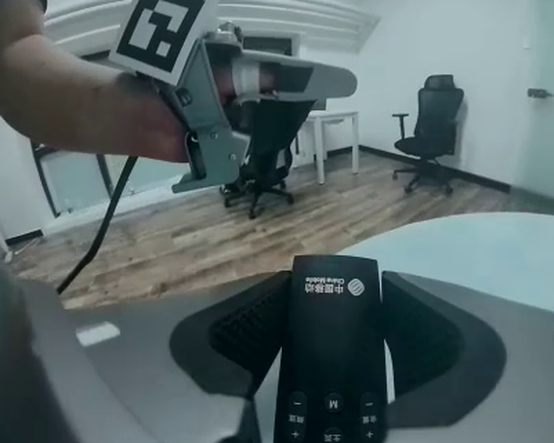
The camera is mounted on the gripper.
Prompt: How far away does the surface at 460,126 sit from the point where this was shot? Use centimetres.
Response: about 145.2 centimetres

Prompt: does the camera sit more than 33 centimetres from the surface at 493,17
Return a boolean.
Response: true

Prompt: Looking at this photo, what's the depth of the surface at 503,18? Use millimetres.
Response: about 519 millimetres

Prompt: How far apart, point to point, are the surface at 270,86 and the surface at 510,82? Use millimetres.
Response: about 2300 millimetres

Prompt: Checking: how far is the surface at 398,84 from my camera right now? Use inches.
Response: about 76.8 inches

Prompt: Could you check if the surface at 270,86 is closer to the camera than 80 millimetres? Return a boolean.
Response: false

